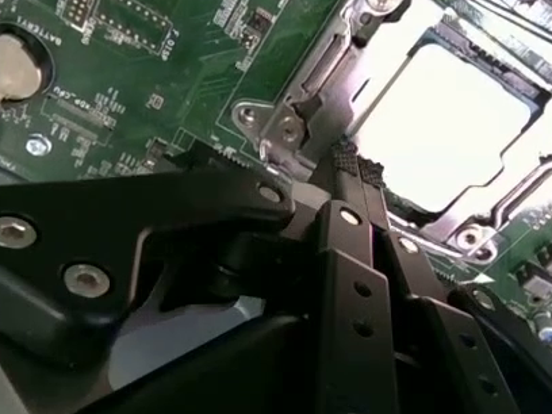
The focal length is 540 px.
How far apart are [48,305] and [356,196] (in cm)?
8.3

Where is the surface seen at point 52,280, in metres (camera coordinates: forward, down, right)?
(0.070, 0.010, -0.029)

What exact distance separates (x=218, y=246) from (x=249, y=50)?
0.070 m

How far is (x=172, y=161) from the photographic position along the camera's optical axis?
0.157 meters

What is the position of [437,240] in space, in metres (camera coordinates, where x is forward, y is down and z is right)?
(0.176, 0.011, 0.054)

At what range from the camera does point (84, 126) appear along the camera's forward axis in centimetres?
17.2

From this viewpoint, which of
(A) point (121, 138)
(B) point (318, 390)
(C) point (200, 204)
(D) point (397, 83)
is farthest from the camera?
(A) point (121, 138)

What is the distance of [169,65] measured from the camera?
15.7cm

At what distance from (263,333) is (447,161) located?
0.317 ft

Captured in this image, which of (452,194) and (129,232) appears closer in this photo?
(129,232)

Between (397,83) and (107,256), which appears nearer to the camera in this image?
(107,256)

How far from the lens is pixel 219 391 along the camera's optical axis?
70mm

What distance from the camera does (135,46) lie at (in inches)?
6.12

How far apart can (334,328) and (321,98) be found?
87 mm

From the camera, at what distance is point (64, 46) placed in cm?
15.8

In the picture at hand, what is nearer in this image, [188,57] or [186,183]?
[186,183]

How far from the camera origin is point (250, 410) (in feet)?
0.227

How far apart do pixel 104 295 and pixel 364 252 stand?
5.4 cm

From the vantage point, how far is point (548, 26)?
138mm

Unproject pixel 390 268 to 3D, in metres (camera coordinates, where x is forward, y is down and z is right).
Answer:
(0.113, 0.013, 0.024)

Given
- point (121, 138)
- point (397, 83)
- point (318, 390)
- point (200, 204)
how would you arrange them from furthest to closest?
point (121, 138), point (397, 83), point (200, 204), point (318, 390)

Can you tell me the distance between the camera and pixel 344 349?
0.246 ft
